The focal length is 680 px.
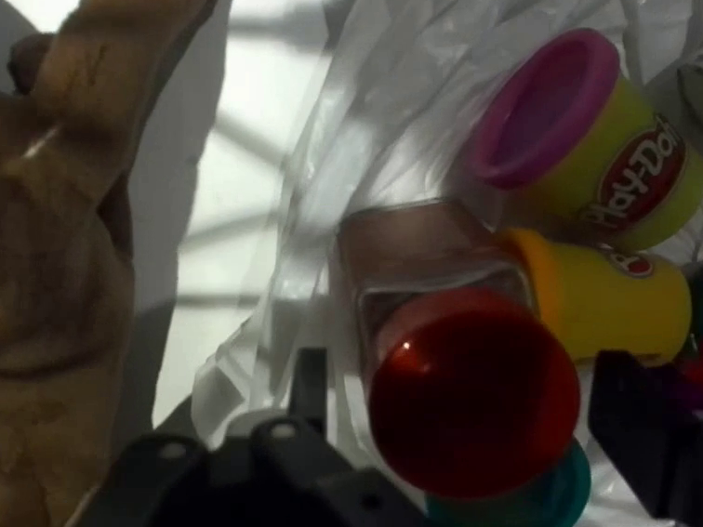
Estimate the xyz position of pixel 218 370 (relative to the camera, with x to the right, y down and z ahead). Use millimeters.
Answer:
(-42, 34, 214)

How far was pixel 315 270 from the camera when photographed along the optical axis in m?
0.188

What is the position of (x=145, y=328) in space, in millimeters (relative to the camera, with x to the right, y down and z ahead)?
(-75, 24, 245)

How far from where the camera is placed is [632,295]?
0.205 meters

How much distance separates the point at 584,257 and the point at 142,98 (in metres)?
0.131

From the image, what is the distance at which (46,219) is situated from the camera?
150mm

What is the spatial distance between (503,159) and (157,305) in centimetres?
12.9

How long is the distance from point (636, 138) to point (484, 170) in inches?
1.66

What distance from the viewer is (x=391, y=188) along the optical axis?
22.9 cm

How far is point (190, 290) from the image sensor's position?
24.2cm

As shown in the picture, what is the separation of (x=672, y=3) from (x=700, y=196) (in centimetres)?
6.3

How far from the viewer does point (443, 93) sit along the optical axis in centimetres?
21.7

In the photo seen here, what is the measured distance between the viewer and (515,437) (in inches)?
5.62

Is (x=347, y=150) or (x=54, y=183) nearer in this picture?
(x=54, y=183)

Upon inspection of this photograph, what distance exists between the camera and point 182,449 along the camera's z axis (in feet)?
0.364

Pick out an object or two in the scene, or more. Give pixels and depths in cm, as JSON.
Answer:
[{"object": "red-lidded jar", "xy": [465, 362], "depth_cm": 14.2}, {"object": "little yellow tub", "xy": [628, 310], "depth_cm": 20.5}, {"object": "magenta-lidded Play-Doh tub", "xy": [595, 147], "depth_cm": 18.6}]

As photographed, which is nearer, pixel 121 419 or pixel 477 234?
pixel 477 234

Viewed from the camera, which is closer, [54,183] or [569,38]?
[54,183]
